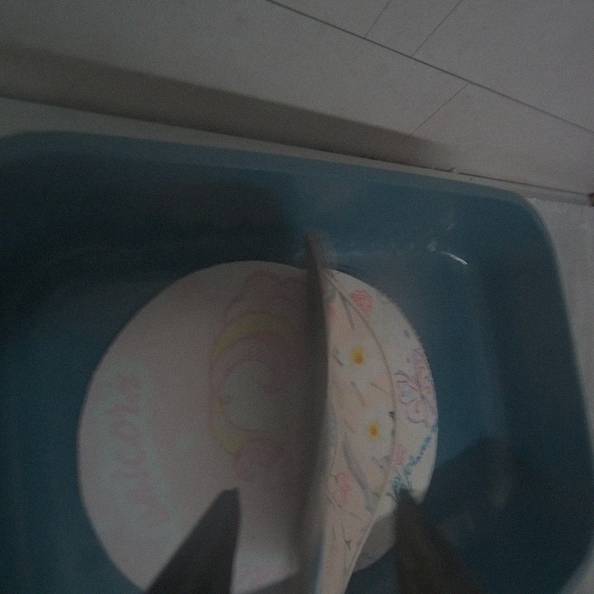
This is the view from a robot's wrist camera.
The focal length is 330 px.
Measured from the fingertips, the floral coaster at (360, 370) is 4.7 in away.
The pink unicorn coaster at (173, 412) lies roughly 3.7 in from the fingertips.
